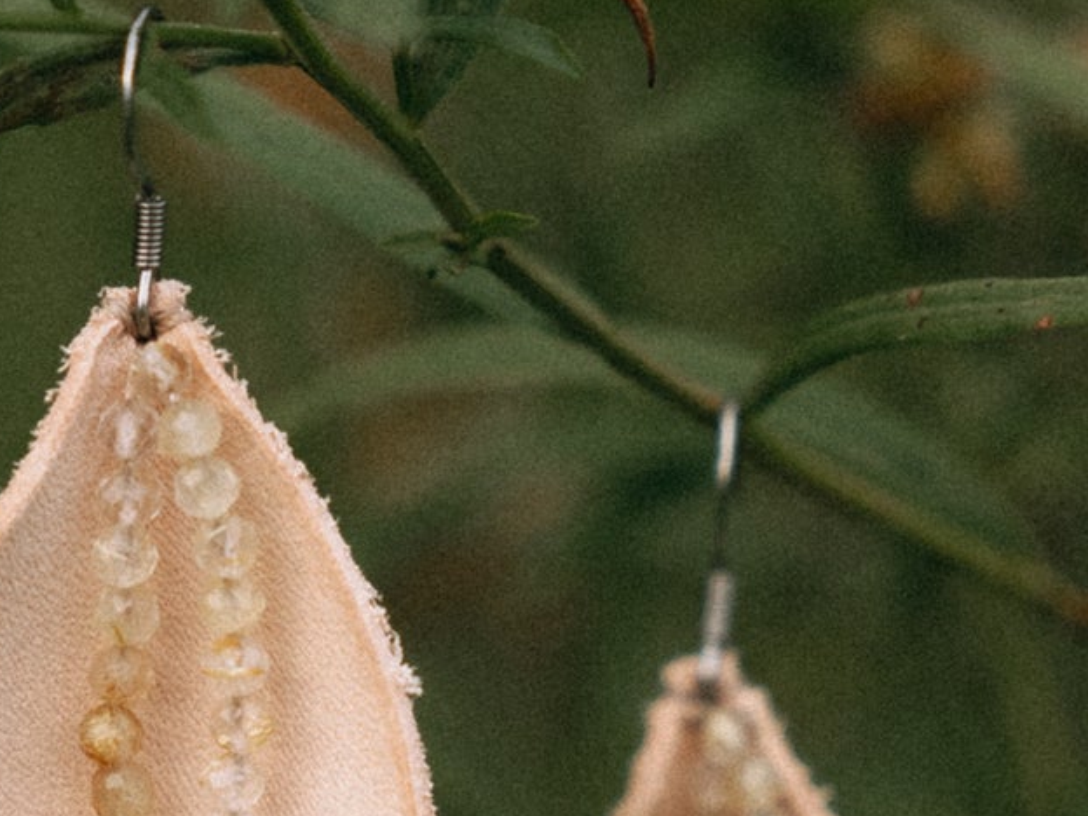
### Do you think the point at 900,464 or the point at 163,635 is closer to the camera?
Between the point at 900,464 and the point at 163,635, the one more in the foreground is the point at 163,635.

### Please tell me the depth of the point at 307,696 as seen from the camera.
Relative to the camera, the point at 307,696 sits at a depth of 21.8 cm.

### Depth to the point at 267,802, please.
The point at 267,802 has a depth from the camera of 22.0 cm.

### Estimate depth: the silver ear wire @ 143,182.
The silver ear wire @ 143,182 sits 21.7 cm from the camera.

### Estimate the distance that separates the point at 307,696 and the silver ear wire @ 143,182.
The vector from the point at 307,696 to the silver ear wire @ 143,182 has a length of 3.0 cm.

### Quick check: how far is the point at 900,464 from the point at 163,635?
The real-world distance between the point at 900,464 and the point at 163,635 is approximately 6.0 cm.

